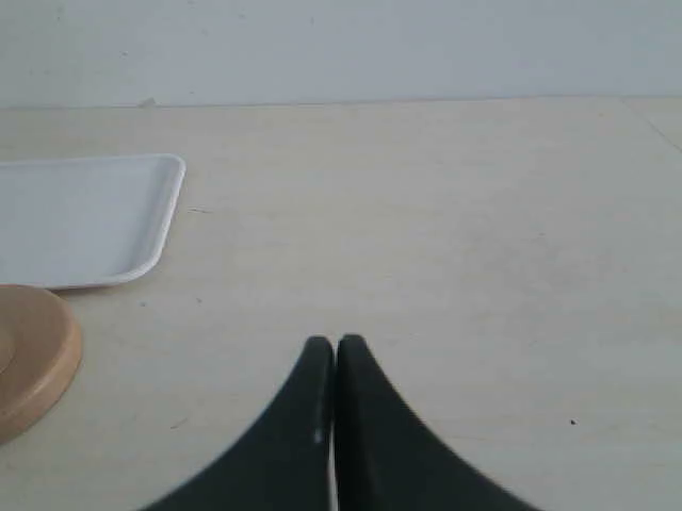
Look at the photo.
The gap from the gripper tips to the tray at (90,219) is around 42.0 cm.
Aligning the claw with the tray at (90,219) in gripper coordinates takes 21.9 cm left and 8.2 cm down.
